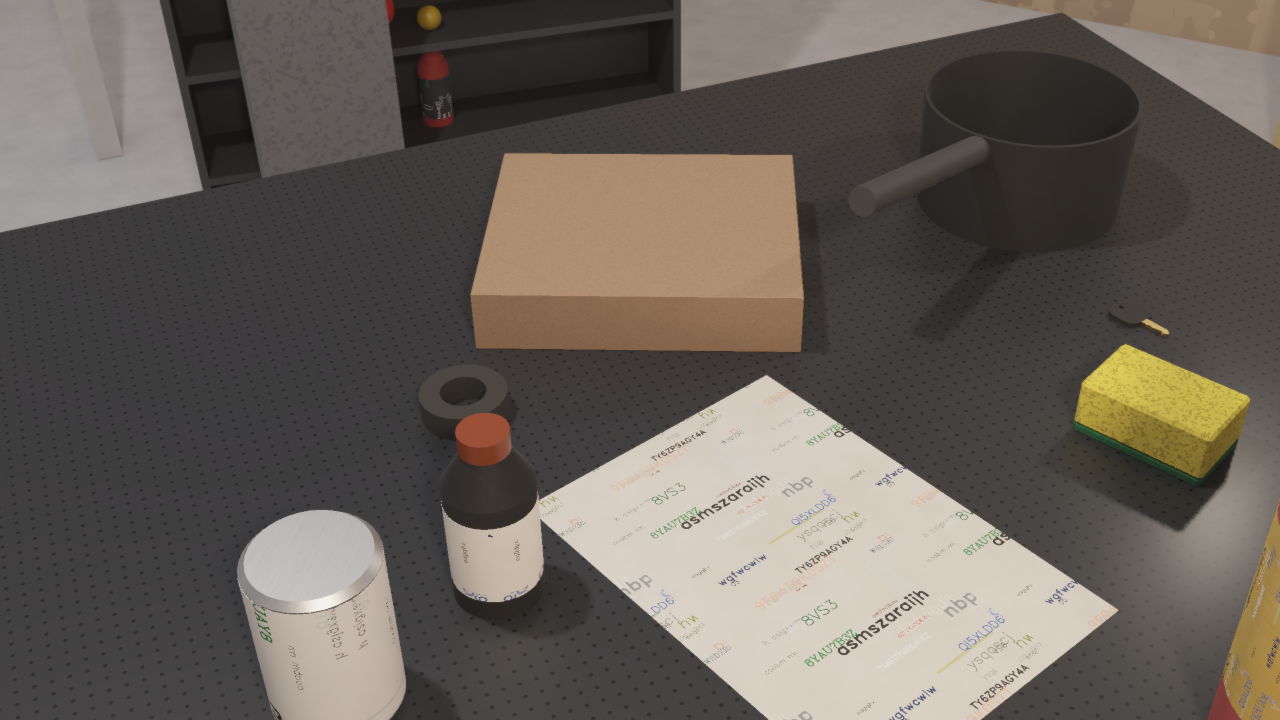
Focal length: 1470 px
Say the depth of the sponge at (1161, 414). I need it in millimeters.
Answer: around 934 mm
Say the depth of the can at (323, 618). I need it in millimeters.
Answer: around 726 mm
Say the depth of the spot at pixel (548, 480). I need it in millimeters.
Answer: around 954 mm
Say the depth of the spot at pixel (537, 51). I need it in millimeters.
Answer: around 2605 mm
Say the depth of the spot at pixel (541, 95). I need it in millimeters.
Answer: around 2620 mm
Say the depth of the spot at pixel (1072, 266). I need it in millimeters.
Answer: around 1143 mm
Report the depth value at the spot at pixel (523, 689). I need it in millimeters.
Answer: around 816 mm
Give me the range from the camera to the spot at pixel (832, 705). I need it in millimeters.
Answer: around 802 mm
